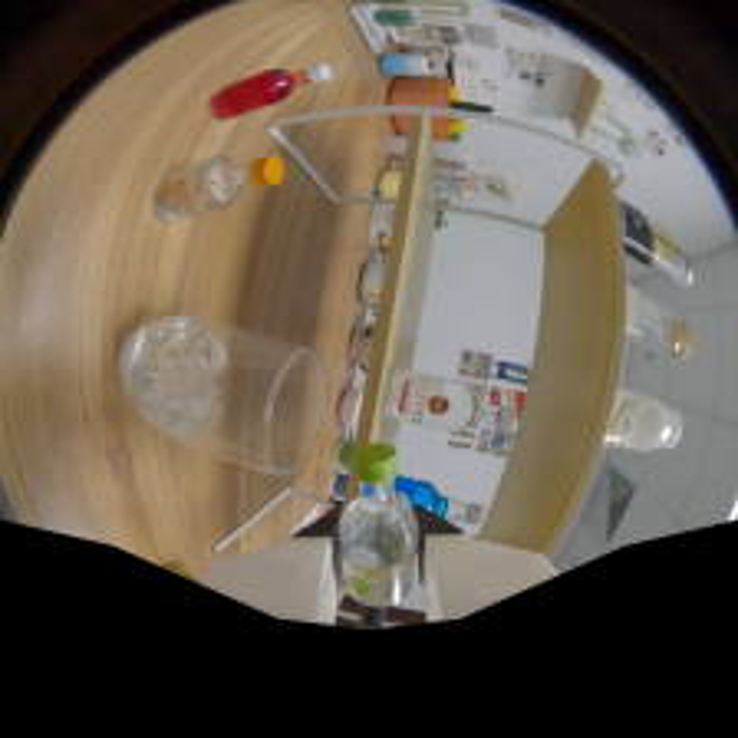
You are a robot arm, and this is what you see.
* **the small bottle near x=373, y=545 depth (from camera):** 0.098 metres
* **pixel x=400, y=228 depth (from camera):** 0.175 metres
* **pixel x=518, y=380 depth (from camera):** 1.845 metres
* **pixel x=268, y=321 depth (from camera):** 0.313 metres
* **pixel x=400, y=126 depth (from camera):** 0.542 metres
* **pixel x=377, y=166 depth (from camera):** 0.527 metres
